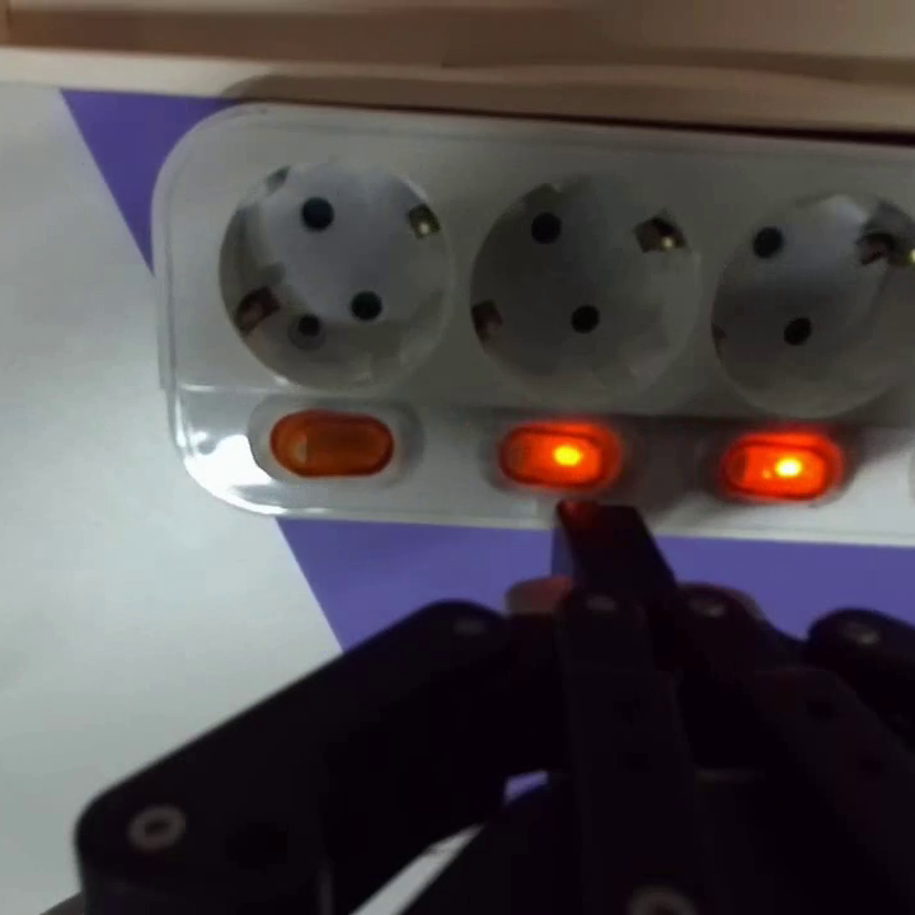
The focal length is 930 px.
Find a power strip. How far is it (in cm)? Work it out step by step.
Position in the image: (449, 281)
Edge pixels: (690, 534), (710, 134)
Size in the image = sqrt((710 - 690)^2 + (534 - 134)^2) = 400 px
Actual size: about 7.3 cm
Depth = focal length * actual size / size in the image = 930 * 7.3 / 400 = 17.0 cm
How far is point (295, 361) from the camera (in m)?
0.168
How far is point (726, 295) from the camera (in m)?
0.175
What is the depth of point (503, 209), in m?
0.153
